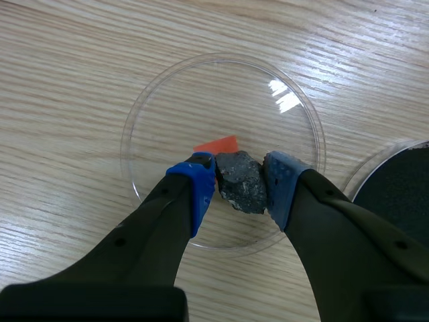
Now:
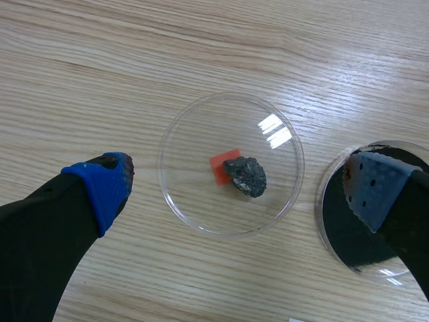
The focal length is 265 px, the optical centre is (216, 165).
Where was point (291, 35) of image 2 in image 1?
out of view
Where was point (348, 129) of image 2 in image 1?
[393, 115]
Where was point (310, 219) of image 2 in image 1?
hidden
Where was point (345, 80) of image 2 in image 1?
[399, 42]
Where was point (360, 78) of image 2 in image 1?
[422, 39]
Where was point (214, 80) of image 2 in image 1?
[205, 33]
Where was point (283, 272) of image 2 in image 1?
[282, 298]
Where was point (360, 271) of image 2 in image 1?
hidden
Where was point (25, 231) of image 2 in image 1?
on the gripper
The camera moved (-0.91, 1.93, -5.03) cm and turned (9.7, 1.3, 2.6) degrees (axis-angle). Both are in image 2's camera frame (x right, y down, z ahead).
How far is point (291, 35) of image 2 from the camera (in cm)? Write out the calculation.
In image 1: out of view, so can't triangulate
Estimated depth ≈ 18.9 cm
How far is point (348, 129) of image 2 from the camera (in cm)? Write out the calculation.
In image 1: (393, 115)
Lens distortion: small
Without the rotation = (393, 115) rotated by (-9.7, -1.3, -2.6) degrees = (380, 153)
Parallax in x = 380 - 348 = 32 px
Pixels from centre = 380 - 216 = 164 px
Depth = (focal length × move right - pixels from centre × move ahead) / parallax = (265 × (-0.91) - 164 × (-5.03)) / 32 = (-241.15 - (-824.92)) / 32 = 583.77 / 32 = 18.2 cm
